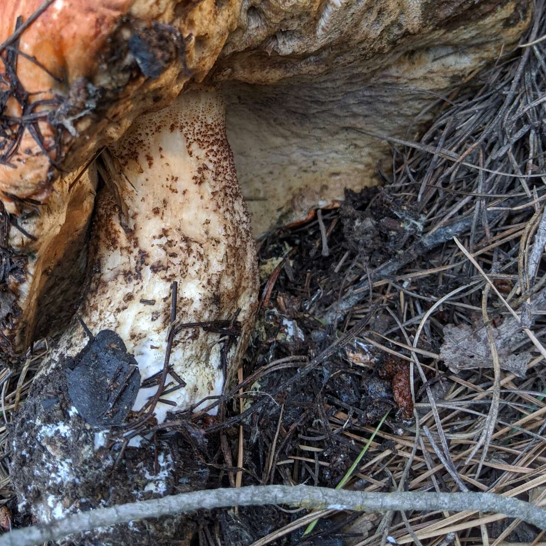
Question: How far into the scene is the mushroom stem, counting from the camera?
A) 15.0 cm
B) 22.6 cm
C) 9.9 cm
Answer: B

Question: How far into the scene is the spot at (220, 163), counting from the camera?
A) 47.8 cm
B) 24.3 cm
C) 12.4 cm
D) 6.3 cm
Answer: B

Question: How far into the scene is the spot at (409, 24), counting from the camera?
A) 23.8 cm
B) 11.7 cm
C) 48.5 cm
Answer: A

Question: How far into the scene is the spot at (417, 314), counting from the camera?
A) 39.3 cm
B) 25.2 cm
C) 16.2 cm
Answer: B

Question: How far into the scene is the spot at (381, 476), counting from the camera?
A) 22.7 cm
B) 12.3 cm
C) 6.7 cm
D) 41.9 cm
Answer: A

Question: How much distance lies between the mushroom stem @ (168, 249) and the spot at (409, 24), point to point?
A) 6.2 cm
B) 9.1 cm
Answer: B

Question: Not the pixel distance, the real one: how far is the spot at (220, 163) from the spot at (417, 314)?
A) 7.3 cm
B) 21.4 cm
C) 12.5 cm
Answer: A

